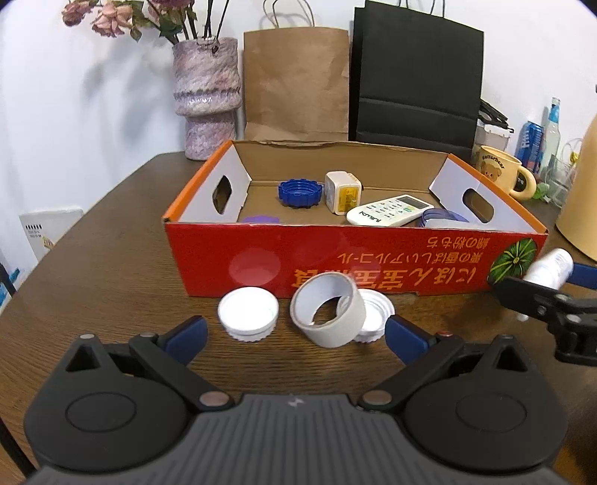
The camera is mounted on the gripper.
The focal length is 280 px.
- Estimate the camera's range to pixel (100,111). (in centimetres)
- 51.5 cm
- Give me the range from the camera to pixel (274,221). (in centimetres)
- 27.3 cm
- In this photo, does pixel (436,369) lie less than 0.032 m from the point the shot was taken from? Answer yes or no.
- no
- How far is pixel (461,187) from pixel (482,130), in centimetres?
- 25.4 cm
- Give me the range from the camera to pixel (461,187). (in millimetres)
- 321 mm
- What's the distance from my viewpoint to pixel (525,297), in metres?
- 0.113 m
